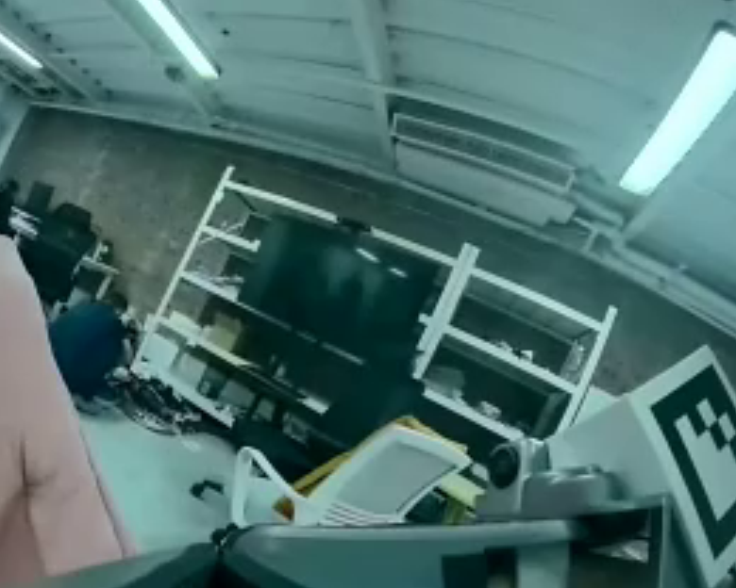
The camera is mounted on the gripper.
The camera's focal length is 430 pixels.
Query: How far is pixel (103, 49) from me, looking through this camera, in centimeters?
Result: 367.7 cm
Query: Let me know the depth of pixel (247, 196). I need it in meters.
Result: 3.567 m
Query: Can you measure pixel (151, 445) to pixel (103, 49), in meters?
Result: 4.166 m
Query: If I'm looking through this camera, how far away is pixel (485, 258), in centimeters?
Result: 381.5 cm
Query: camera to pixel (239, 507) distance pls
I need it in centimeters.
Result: 121.7 cm
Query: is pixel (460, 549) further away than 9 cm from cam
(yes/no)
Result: yes
